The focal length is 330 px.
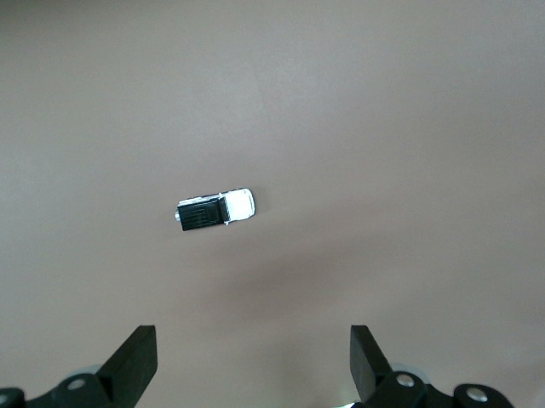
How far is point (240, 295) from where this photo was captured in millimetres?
612

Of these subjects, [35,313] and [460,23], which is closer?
[460,23]

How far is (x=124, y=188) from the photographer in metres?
0.58

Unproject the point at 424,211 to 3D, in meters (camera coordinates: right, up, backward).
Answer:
(0.264, -0.006, -0.582)

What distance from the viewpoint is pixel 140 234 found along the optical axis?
0.59 metres

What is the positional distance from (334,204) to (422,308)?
0.26 m

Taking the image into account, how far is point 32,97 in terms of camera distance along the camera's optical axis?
1.800 feet

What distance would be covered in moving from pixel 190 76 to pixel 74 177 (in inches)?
10.55

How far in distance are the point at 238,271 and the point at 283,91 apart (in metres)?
0.33

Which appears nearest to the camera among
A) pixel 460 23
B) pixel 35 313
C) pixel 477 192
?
pixel 460 23

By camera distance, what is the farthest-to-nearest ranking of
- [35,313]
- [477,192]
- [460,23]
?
[35,313]
[477,192]
[460,23]

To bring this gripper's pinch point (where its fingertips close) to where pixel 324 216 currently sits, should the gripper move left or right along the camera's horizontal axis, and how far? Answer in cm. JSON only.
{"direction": "right", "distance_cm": 9.8}

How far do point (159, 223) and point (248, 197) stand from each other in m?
0.17

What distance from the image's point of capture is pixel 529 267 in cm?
59.9

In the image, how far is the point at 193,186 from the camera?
0.58m

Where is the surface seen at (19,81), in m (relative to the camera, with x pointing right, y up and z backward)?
(-0.425, 0.211, -0.544)

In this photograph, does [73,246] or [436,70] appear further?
[73,246]

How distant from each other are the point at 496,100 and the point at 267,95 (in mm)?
382

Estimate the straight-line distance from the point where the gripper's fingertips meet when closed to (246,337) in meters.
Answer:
0.50

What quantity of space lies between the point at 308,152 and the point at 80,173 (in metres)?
0.40

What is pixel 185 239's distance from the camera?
23.37 inches

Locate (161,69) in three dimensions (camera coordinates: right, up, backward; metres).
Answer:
(-0.187, 0.228, -0.540)

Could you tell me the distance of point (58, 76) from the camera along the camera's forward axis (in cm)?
54.3

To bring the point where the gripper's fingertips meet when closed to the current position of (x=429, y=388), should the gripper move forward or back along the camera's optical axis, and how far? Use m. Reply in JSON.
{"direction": "back", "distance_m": 0.057}

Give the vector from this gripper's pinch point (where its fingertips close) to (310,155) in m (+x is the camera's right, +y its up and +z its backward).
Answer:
(0.071, 0.151, -0.401)

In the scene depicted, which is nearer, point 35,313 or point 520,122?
point 520,122

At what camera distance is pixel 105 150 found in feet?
1.85
